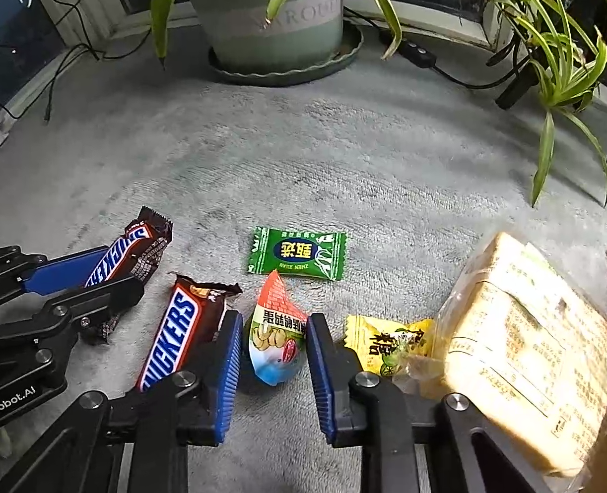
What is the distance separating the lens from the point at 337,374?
84 mm

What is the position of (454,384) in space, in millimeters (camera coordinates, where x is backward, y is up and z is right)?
(-89, -47, 54)

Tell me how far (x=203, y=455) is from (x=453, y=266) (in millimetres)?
154

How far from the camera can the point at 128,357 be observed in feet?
0.45

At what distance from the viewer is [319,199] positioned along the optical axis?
0.17 meters

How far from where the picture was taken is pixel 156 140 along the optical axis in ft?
0.70

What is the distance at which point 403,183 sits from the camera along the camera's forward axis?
0.561 feet

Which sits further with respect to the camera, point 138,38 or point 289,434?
point 138,38

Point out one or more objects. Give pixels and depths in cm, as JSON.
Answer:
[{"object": "cone-shaped snack packet", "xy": [277, 342], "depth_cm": 11.4}, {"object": "grey carpet", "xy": [369, 168], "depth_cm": 17.8}, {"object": "green candy packet", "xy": [298, 254], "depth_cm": 15.2}, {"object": "potted plant", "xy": [269, 20], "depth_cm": 12.0}]

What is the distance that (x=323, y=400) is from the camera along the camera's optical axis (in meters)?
0.08

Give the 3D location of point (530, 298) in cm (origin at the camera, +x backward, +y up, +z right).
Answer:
(-10.3, -2.2, 9.8)

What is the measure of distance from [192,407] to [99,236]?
162 millimetres

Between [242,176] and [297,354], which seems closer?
[297,354]

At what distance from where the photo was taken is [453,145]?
18.2 cm

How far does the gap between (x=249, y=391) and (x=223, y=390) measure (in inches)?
2.21

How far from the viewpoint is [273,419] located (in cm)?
12.0

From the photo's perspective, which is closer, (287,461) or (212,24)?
(287,461)

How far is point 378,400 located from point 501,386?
57 millimetres
